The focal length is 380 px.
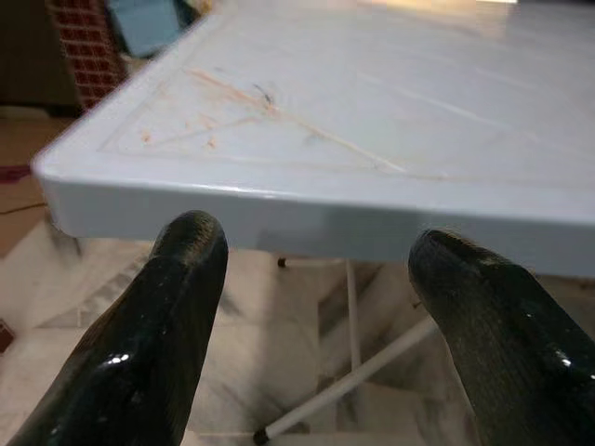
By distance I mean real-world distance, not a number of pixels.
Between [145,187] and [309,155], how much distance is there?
92mm

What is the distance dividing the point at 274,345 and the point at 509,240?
80.1 centimetres

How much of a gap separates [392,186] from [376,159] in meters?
0.027

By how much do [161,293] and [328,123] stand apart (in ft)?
0.683

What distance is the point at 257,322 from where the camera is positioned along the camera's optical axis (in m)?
0.977

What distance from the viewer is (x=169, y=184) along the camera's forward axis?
200 millimetres

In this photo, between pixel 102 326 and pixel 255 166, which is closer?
pixel 102 326

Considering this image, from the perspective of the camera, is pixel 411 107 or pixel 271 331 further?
pixel 271 331

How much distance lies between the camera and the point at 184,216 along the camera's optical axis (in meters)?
0.098

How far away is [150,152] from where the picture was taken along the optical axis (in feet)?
0.708

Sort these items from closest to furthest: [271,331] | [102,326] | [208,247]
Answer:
[102,326], [208,247], [271,331]

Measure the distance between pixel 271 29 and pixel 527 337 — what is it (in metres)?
0.441

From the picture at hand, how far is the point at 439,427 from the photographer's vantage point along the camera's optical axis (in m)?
0.819

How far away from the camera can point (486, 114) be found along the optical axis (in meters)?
0.277

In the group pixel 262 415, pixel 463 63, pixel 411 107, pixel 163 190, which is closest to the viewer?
pixel 163 190

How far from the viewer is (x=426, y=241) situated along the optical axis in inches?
3.95

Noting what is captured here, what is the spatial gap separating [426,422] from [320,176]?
2.680ft

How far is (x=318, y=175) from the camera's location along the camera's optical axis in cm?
20.5

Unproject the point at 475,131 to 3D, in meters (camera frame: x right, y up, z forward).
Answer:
(0.118, 0.062, 0.255)

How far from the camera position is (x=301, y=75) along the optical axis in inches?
12.35

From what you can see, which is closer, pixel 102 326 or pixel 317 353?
pixel 102 326

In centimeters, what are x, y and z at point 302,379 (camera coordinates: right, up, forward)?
(0.4, -36.1, 87.4)

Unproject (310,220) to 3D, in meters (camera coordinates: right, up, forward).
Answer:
(0.005, 0.001, 0.209)
